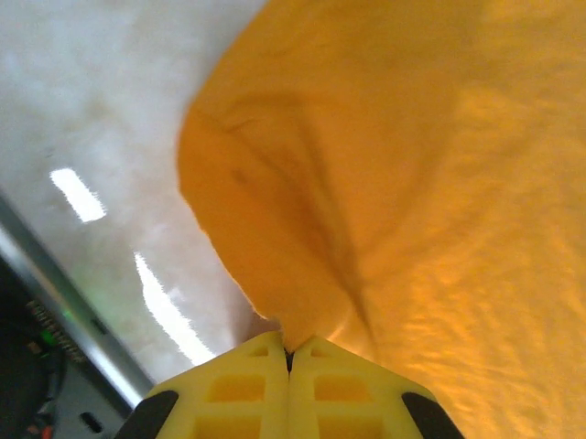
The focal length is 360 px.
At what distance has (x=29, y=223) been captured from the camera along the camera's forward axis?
0.18m

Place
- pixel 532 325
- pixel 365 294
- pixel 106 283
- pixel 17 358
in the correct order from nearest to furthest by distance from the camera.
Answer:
1. pixel 17 358
2. pixel 106 283
3. pixel 365 294
4. pixel 532 325

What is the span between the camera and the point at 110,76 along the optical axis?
174 millimetres

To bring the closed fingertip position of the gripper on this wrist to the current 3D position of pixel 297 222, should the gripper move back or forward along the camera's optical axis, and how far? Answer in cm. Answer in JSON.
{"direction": "forward", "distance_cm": 11.4}

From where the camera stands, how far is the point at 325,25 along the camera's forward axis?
18.8 centimetres

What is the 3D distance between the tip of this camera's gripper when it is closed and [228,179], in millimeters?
120

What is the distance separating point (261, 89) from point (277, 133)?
0.081ft

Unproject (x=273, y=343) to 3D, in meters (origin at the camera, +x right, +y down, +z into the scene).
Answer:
(-0.003, 0.028, 0.085)

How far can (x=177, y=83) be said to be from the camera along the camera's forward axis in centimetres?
18.1

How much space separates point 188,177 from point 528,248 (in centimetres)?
22.6

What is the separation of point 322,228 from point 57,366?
162 mm

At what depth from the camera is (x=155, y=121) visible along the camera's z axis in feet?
0.60

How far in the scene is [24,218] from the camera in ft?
0.59

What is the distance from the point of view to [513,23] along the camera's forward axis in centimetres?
20.5

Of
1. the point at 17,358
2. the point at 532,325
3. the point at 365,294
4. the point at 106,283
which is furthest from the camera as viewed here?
the point at 532,325

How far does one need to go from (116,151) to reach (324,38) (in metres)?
0.12

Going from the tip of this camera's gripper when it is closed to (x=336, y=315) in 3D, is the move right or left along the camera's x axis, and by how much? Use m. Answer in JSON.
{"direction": "right", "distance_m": 0.029}

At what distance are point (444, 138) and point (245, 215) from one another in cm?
12.8

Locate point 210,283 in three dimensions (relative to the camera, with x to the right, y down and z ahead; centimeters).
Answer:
(-4.4, 3.5, 20.6)

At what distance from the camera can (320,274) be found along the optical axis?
0.21 metres

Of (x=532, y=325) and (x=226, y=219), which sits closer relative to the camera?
(x=226, y=219)

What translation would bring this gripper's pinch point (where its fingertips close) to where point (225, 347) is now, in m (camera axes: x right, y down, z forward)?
(-0.038, 0.041, 0.123)

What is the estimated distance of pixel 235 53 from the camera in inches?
7.18

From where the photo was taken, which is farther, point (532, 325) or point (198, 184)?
point (532, 325)

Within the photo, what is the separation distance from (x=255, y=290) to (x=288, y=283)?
0.02m

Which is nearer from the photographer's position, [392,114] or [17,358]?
[17,358]

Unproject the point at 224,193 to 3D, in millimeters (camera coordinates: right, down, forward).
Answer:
(-33, -16, 195)
